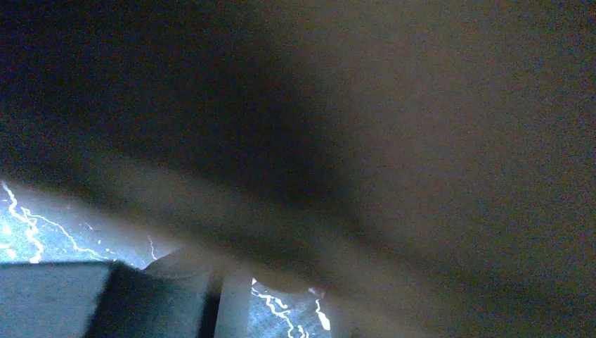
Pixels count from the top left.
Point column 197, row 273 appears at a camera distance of sixty-eight millimetres.
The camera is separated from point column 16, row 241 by one hundred eighty-seven millimetres.
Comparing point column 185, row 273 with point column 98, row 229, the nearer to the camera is point column 185, row 273.
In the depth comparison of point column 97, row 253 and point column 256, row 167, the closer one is point column 256, row 167.
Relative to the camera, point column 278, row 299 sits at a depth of two hundred fifty-nine millimetres.
